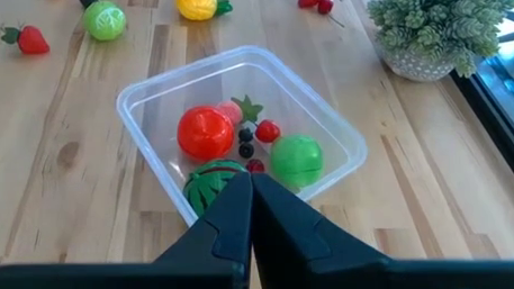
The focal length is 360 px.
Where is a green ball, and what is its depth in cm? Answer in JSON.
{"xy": [104, 17], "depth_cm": 44.2}
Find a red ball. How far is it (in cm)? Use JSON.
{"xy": [206, 131], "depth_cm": 32.8}
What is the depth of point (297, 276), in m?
0.061
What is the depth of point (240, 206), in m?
0.079
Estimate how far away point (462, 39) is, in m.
0.406
